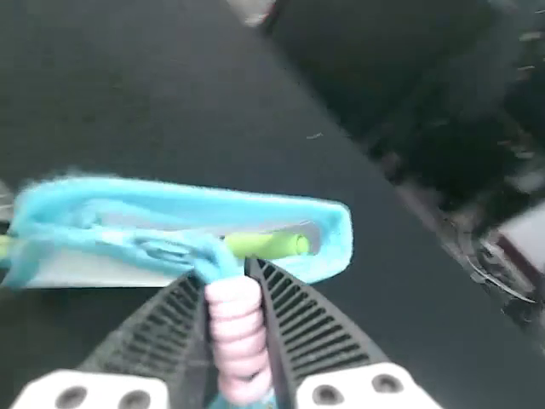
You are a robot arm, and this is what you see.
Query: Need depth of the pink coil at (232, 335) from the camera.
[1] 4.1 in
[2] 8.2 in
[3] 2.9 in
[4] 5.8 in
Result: [1] 4.1 in
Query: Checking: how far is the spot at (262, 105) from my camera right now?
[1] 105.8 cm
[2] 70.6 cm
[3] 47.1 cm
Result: [3] 47.1 cm
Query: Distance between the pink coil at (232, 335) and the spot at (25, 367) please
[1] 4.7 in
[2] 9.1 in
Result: [2] 9.1 in
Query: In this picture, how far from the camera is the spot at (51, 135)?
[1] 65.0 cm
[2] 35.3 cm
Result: [2] 35.3 cm
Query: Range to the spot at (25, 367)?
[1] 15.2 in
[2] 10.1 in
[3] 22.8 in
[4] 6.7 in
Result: [2] 10.1 in
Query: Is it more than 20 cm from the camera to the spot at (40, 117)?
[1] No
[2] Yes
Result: [2] Yes
